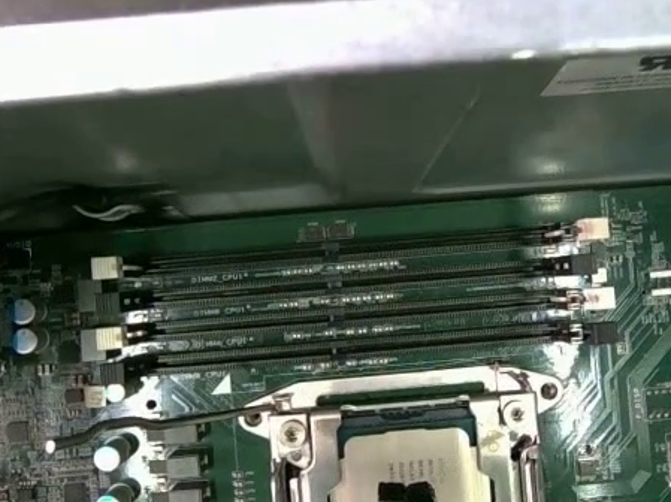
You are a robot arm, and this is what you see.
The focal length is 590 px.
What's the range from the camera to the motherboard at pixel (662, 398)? That's 7.2 in.
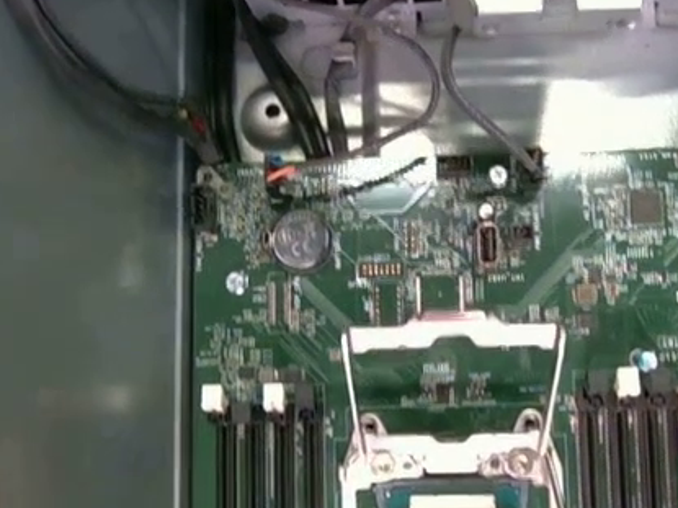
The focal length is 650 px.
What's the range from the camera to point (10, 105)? That's 5.8 in.
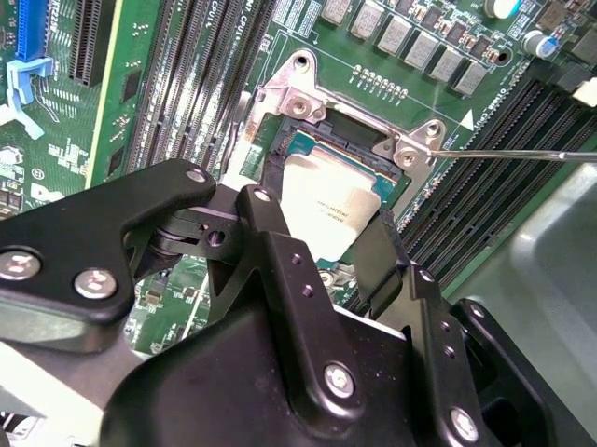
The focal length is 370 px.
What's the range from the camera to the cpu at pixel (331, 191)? That's 5.6 in.
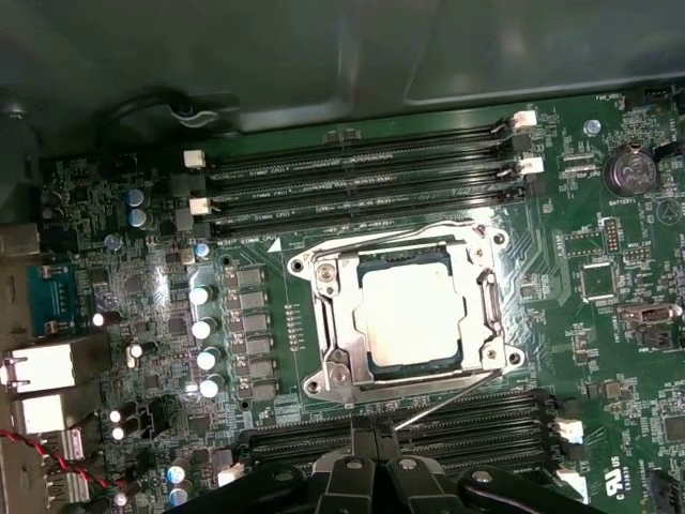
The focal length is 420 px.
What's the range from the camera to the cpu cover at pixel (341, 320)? That's 7.4 in.
